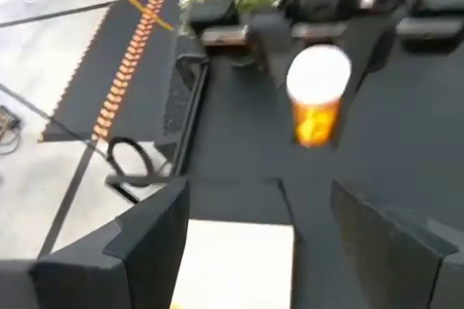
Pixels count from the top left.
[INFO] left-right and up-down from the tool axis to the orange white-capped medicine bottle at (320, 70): right: 29 millimetres; up: 35 millimetres
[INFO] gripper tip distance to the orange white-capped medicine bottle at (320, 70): 66 millimetres
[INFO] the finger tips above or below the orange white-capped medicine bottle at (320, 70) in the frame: below
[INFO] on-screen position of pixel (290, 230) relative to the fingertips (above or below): below
